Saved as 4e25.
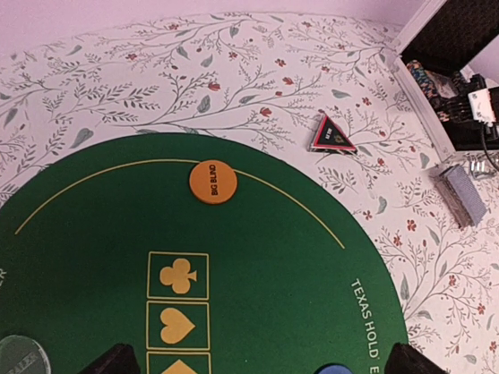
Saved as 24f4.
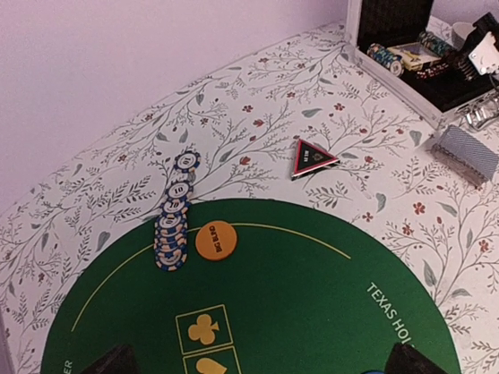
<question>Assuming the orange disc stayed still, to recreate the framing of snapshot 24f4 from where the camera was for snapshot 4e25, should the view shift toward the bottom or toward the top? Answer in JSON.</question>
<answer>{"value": "toward the top"}</answer>
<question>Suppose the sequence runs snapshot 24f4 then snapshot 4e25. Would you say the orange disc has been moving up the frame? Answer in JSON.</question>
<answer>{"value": "yes"}</answer>
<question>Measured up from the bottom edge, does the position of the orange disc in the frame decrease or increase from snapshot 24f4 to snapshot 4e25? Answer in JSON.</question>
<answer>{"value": "increase"}</answer>
